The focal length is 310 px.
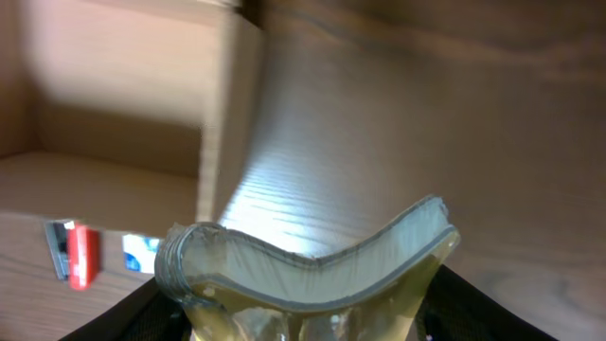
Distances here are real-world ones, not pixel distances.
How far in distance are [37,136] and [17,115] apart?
0.086ft

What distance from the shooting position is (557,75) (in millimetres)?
238

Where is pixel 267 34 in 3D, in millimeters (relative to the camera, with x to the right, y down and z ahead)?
(-25, -104, 237)

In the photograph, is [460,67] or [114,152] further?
[114,152]

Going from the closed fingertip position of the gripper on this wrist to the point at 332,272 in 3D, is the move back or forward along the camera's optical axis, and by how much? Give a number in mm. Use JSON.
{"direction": "back", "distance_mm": 20}

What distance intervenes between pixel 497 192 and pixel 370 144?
0.124 m

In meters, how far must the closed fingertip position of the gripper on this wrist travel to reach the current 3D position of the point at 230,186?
0.143

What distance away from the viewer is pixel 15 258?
12.39 inches

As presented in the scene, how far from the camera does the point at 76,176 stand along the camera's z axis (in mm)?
245

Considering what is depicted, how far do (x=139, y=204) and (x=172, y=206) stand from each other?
0.96 inches

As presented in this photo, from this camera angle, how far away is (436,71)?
0.241 meters

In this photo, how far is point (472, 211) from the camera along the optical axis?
27.9 cm

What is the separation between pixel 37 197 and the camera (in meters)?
0.208

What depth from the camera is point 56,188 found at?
0.223 meters

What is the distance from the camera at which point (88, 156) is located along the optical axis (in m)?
0.271

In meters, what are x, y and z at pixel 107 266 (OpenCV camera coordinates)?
(-0.199, 0.100, 0.314)

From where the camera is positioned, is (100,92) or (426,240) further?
(100,92)

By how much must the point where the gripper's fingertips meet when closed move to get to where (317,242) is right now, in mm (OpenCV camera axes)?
(17, 36, 201)

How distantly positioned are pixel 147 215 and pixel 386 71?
20.7 cm

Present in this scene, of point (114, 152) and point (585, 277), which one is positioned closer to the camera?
point (114, 152)

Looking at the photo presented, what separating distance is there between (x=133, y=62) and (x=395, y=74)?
8.25 inches

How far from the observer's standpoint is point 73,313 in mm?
336

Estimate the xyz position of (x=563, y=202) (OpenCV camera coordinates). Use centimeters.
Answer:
(23.6, 3.0, 27.2)

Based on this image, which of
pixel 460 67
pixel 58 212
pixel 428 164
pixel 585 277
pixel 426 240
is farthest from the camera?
pixel 585 277

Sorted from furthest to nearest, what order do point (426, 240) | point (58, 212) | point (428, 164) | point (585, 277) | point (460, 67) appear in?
point (585, 277), point (428, 164), point (460, 67), point (58, 212), point (426, 240)

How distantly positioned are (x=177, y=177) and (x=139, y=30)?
0.121m

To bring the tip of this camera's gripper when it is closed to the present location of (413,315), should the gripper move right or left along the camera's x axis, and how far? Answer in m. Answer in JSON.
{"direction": "right", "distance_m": 0.032}
